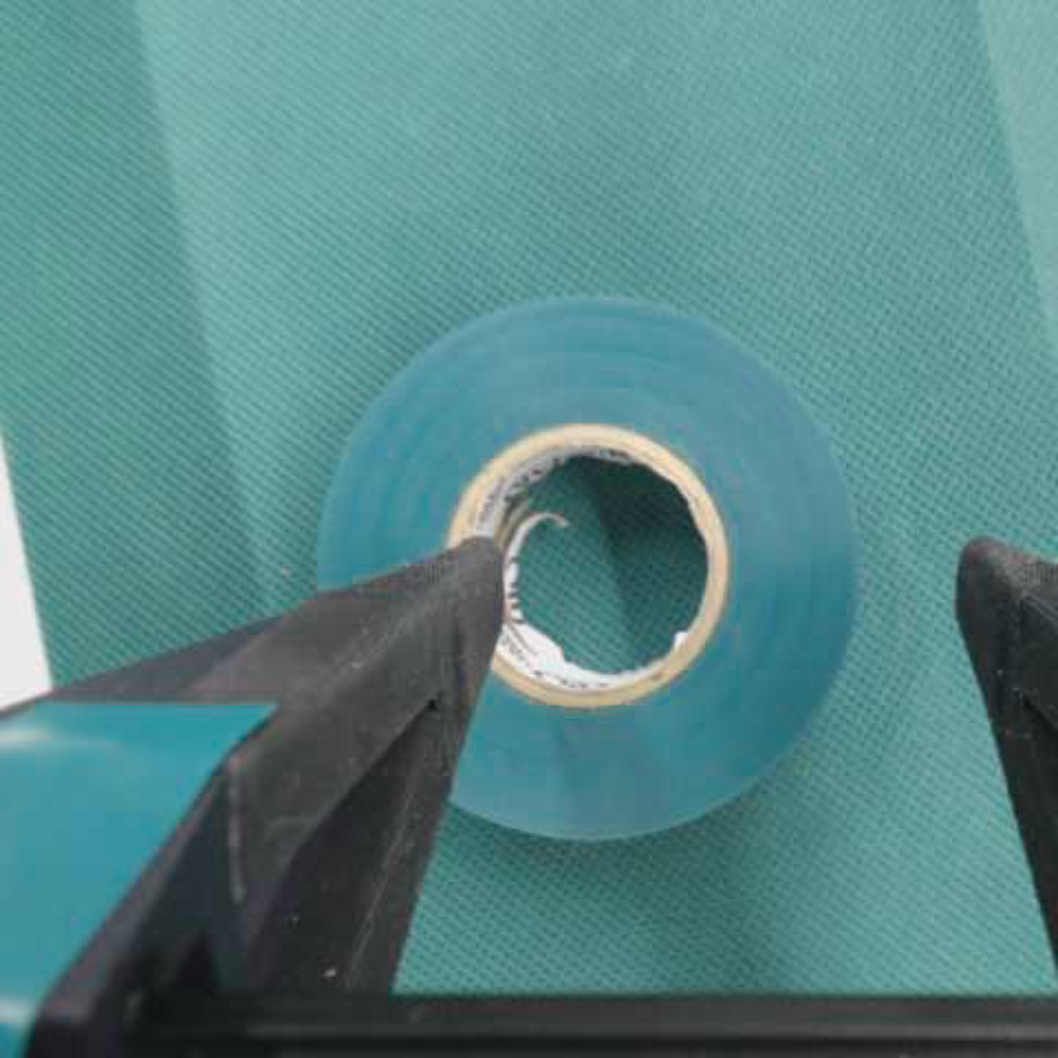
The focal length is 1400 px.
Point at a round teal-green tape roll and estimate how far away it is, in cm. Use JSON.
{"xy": [585, 754], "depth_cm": 18.1}
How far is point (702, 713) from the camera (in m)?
0.18
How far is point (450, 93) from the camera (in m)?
0.20
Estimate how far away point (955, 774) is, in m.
0.20
